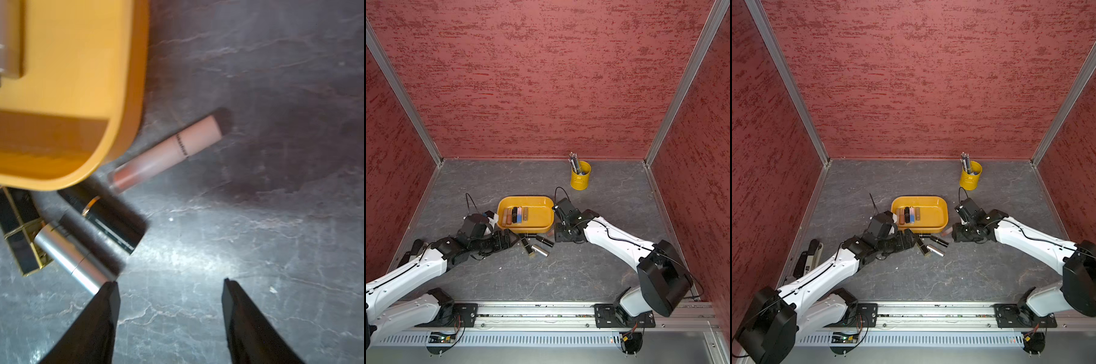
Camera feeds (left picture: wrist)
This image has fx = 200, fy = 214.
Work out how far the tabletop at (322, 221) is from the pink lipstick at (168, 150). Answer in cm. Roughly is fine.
12 centimetres
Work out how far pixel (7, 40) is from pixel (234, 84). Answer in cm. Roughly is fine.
18 centimetres
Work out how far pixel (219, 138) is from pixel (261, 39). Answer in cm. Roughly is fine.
7 centimetres
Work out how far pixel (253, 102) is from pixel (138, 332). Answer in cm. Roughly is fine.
21 centimetres
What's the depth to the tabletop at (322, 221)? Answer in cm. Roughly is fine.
16 centimetres
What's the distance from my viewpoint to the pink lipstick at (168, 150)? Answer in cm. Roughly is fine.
15 centimetres
